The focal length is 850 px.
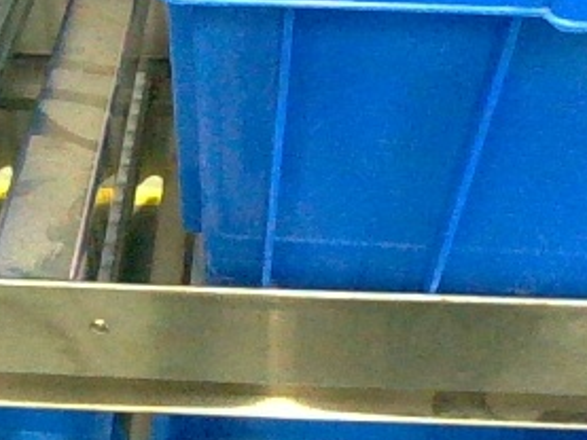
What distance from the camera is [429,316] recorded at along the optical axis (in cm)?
29.7

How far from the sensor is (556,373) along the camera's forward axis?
321mm

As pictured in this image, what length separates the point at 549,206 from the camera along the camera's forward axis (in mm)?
294

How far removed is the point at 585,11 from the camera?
0.718 feet

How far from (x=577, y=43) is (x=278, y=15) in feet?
0.277

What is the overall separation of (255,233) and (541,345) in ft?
0.358

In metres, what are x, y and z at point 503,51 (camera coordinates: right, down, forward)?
(0.059, -0.048, 0.239)

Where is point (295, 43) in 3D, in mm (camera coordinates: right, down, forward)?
(0, -51, 239)

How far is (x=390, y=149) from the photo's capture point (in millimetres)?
274

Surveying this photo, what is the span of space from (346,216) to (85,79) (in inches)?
7.08

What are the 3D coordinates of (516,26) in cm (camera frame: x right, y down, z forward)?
(6.1, -5.3, 23.3)

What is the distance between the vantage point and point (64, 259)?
32.9cm

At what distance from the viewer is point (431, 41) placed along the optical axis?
0.240m

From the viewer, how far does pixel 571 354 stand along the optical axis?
31.3 cm

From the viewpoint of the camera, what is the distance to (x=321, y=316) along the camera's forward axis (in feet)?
0.973
